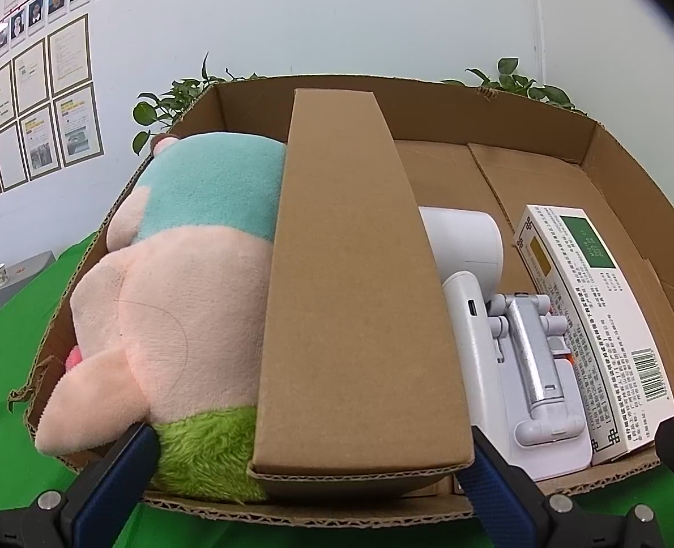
The distance from the camera to the surface at 15,377 is twenty-one centimetres.
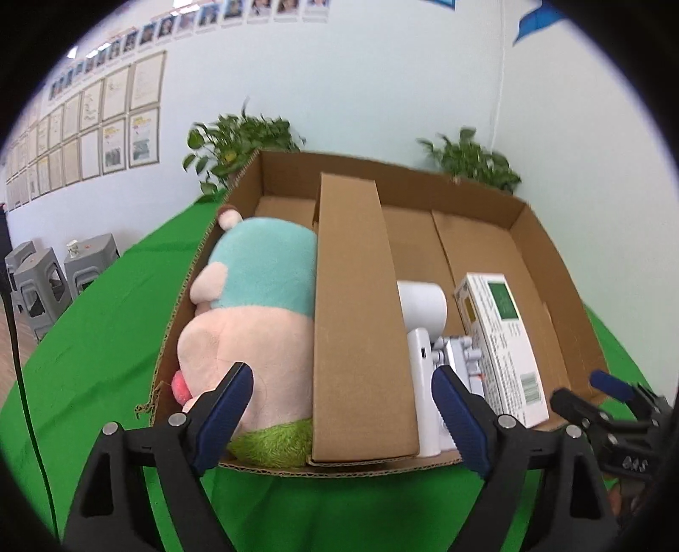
The distance from the camera to the surface at 455,166 is ninety-five centimetres.
